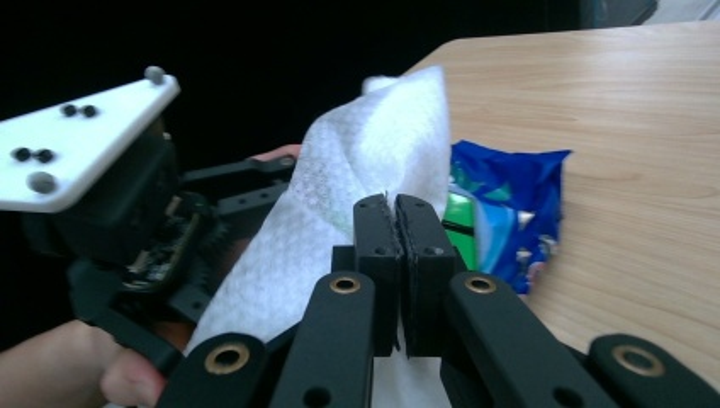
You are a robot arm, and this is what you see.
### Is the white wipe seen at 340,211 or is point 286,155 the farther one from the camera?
point 286,155

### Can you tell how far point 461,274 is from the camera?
75 mm

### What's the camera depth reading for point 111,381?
133 mm

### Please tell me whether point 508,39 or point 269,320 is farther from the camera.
point 508,39

